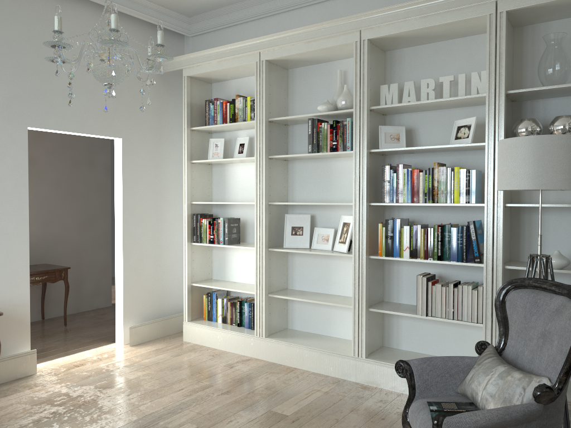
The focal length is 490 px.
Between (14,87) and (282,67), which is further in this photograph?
(282,67)

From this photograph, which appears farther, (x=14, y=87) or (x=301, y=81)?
(x=301, y=81)

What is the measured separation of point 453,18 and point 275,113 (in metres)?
1.71

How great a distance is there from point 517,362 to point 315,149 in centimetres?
227

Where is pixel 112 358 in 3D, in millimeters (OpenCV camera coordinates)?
(-1533, 1286, 4394)

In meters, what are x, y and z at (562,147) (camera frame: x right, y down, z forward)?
(1.36, -0.33, 2.42)

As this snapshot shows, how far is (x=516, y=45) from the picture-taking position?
3480 mm

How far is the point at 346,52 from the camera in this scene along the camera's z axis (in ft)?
13.4

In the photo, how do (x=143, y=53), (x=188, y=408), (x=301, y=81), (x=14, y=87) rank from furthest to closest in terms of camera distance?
(x=143, y=53) > (x=301, y=81) > (x=14, y=87) > (x=188, y=408)

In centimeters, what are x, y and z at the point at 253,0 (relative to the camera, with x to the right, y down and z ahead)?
(-31, -204, 473)

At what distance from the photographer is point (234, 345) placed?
179 inches

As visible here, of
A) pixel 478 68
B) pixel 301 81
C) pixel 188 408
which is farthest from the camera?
pixel 301 81

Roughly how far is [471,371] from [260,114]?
2.76m

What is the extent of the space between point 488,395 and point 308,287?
2.43 metres

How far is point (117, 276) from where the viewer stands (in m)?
4.83

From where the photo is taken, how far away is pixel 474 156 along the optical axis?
3.66m

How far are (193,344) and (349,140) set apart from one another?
98.7 inches

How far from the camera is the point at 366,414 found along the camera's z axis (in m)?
3.26

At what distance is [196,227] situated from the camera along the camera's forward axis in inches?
194

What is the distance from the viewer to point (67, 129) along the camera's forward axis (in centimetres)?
430

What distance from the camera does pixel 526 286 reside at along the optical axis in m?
2.53

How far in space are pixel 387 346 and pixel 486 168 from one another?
170 cm

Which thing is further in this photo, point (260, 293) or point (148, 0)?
point (148, 0)
